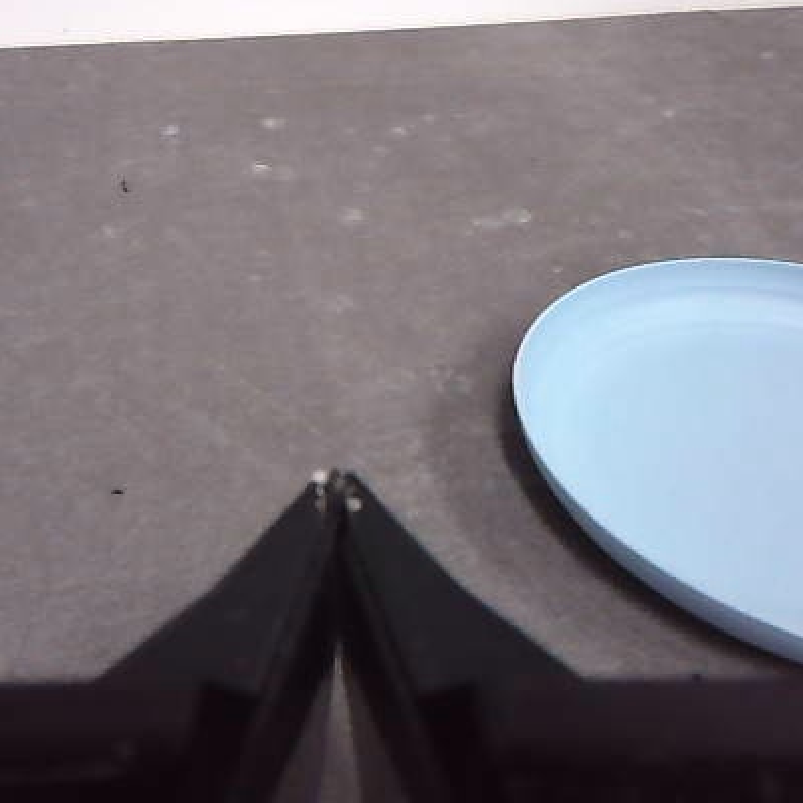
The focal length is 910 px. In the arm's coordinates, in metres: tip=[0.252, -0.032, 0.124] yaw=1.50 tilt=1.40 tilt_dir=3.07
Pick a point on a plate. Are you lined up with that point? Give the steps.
Plate: at (765, 450)
Spot straight below the gripper: below the picture
Offset right in the picture ≈ 0.144 m
Offset up in the picture ≈ 0.144 m
Picture right, in the arm's axes = (cos(yaw), sin(yaw)) = (cos(1.50), sin(1.50)) = (0.071, 0.997)
Picture up, in the arm's axes = (-sin(yaw), cos(yaw)) = (-0.997, 0.071)
Move = offset right * picture right + offset up * picture up = 0.144 * (0.071, 0.997) + 0.144 * (-0.997, 0.071) = (-0.133, 0.154) m
Goal = tip + move = (0.252, -0.032) + (-0.133, 0.154) = (0.119, 0.122) m
Distance to move = sqrt((-0.133)^2 + 0.154^2) = 0.203 m
Lined up (within 0.02 m)? 0.203 >= 0.02, so no
